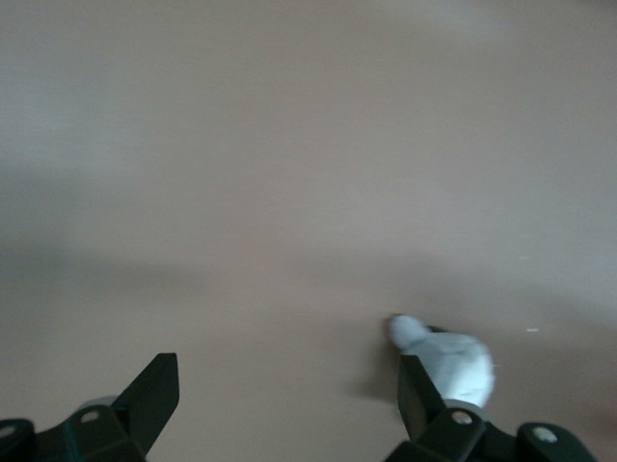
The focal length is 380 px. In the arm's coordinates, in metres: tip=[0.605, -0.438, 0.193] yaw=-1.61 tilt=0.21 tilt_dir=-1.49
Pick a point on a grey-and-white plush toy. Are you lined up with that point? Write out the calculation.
Grey-and-white plush toy: pixel (457, 361)
Spot straight below the gripper: (258, 288)
Gap right in the image ≈ 0.170 m
Gap up in the image ≈ -0.064 m
Image right, in the arm's axes = (cos(yaw), sin(yaw)) = (cos(-1.61), sin(-1.61)) = (-0.039, -0.999)
Image up, in the arm's axes = (-sin(yaw), cos(yaw)) = (0.999, -0.039)
Move = gap right × image right + gap up × image up = 0.170 × (-0.039, -0.999) + (-0.064) × (0.999, -0.039) = (-0.071, -0.167) m
Goal = tip + move = (0.605, -0.438) + (-0.071, -0.167) = (0.534, -0.605) m
Distance to move = √((-0.071)² + (-0.167)²) = 0.181 m
Lined up (within 0.02 m)? 0.181 ≥ 0.02, so no
